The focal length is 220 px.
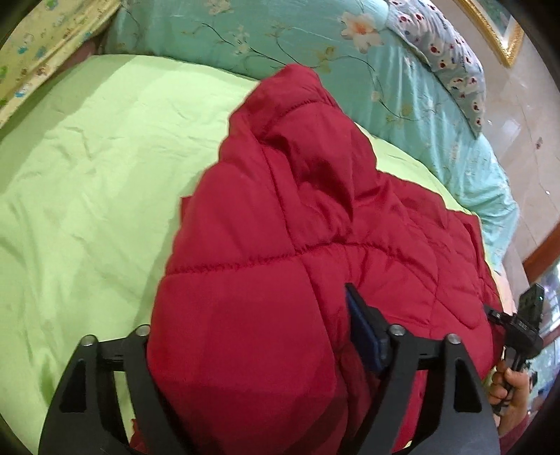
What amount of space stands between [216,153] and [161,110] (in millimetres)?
119

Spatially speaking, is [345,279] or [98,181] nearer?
[345,279]

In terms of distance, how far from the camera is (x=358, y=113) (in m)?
0.440

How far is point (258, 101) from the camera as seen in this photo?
0.120m

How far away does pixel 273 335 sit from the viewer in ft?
0.239

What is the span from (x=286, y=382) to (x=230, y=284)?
4.4cm

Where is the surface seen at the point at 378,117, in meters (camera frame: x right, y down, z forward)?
(0.271, -0.280, 0.440)

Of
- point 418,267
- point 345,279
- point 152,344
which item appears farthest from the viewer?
point 418,267

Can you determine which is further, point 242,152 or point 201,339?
point 242,152

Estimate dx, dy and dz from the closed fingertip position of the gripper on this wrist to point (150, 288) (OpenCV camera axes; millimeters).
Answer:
(-87, 9, 5)

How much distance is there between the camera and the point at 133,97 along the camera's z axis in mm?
238

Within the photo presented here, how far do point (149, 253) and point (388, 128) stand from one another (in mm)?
582

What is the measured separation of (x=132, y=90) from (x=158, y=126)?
124mm

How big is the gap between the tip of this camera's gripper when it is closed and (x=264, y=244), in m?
0.046

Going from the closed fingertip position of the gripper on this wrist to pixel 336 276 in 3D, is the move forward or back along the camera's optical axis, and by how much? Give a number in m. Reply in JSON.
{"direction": "back", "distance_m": 0.030}

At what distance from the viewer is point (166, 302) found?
0.075 meters

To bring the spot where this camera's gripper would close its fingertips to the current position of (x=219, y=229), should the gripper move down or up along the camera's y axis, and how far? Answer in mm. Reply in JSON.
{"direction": "up", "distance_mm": 34}

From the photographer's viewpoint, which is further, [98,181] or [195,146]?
[195,146]

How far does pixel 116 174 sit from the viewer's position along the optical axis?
17.4 cm

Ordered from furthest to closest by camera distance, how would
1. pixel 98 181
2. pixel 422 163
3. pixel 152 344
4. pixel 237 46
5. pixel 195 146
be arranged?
pixel 422 163 → pixel 237 46 → pixel 195 146 → pixel 98 181 → pixel 152 344

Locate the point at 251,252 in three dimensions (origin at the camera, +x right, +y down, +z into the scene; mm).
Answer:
(-8, 10, 90)

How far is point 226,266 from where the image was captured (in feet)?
0.284

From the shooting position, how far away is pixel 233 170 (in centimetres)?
10.4

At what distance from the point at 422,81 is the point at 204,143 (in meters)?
0.567

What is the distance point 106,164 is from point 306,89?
0.683ft

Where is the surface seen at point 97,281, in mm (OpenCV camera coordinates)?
(-129, 39, 118)

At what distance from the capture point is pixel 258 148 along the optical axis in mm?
112
